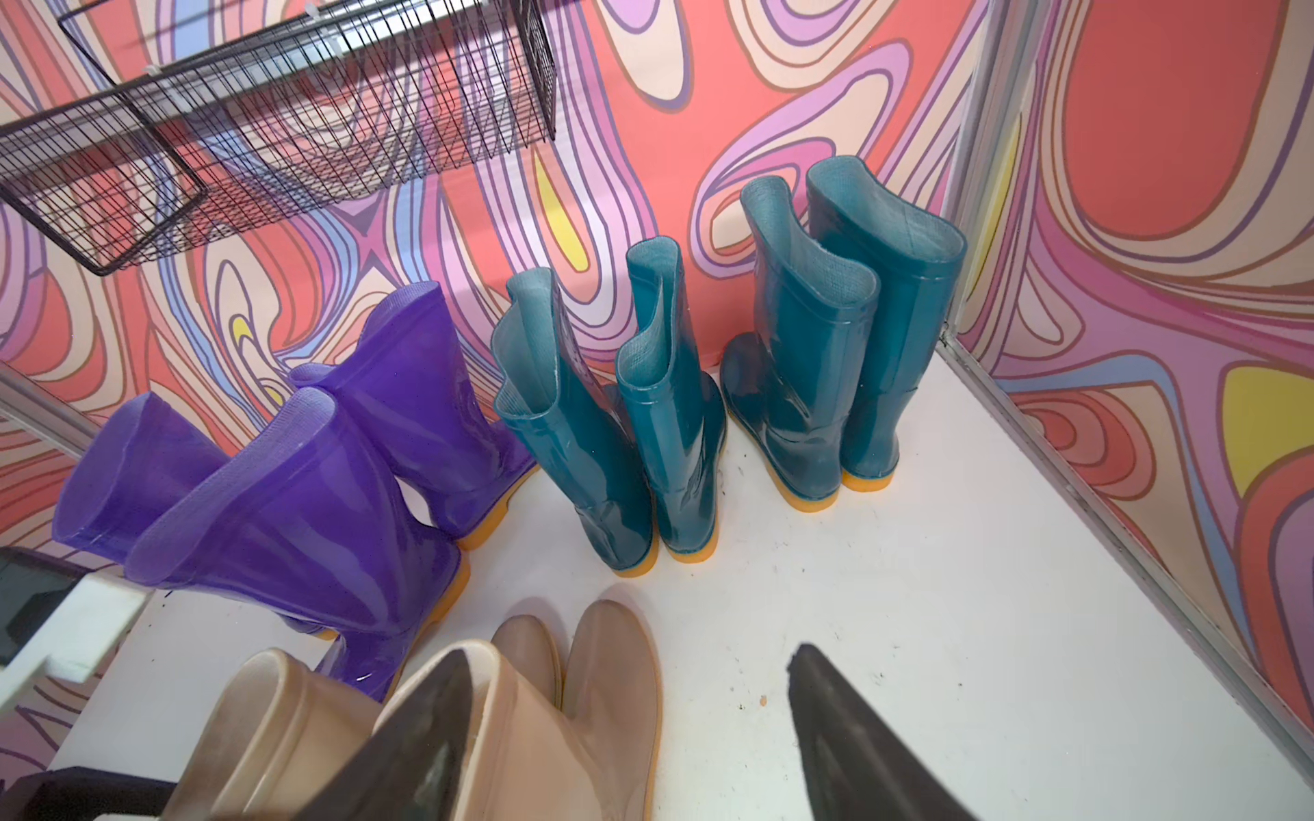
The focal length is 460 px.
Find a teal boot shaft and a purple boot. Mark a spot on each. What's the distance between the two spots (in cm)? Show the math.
Teal boot shaft: at (554, 406), depth ~ 28.5 cm
Purple boot: at (404, 388), depth ~ 42.1 cm
Difference across the image ~ 16.2 cm
Depth difference = 42.1 - 28.5 = 13.6 cm
Distance = sqrt(difference across the image**2 + depth difference**2) = sqrt(16.2**2 + 13.6**2) = 21.2 cm
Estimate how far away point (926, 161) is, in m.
0.527
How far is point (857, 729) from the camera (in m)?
0.069
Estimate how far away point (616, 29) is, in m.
0.429
